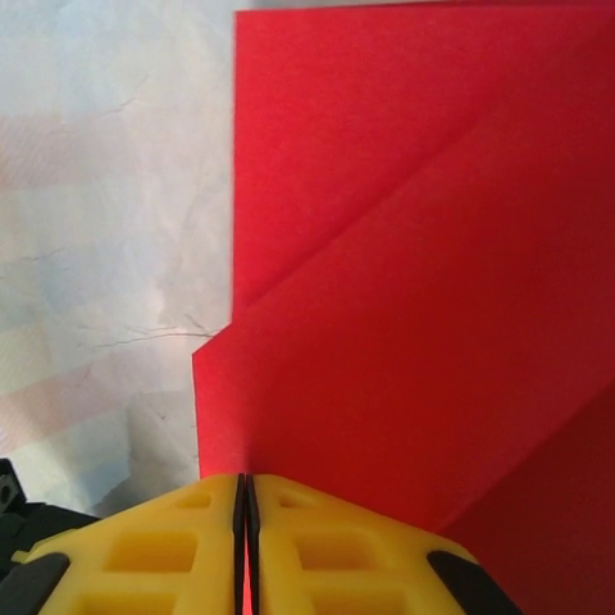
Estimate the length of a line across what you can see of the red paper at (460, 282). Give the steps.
Physical span ≈ 3.3 cm
Opposite edges: (391, 197), (570, 416)
Span in pixels = √((570 - 391)² + (416 - 197)²) = 283 px
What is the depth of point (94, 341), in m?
0.161
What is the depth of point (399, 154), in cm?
6.1
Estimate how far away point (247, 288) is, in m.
0.085
